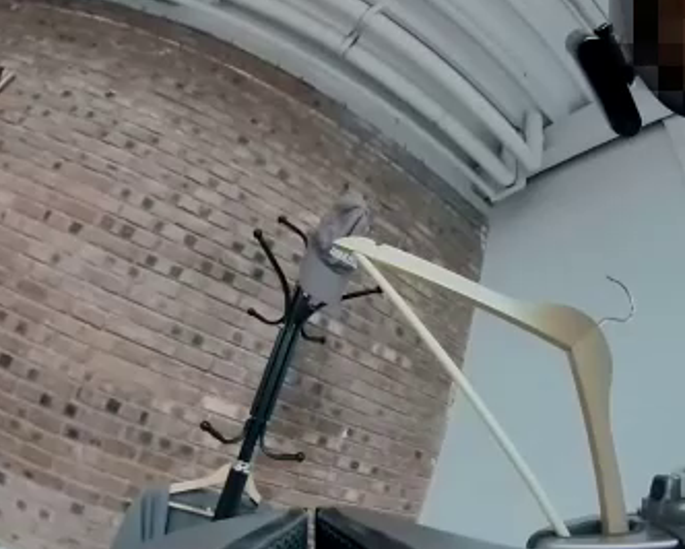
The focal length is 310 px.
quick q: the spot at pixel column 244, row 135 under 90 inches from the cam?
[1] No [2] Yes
[2] Yes
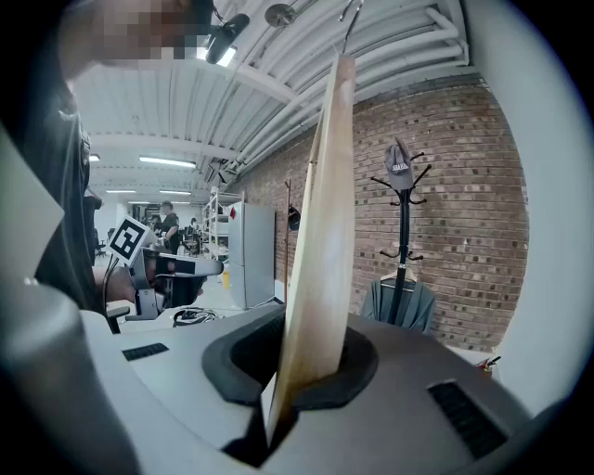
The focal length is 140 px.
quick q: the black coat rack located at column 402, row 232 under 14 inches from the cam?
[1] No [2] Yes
[1] No
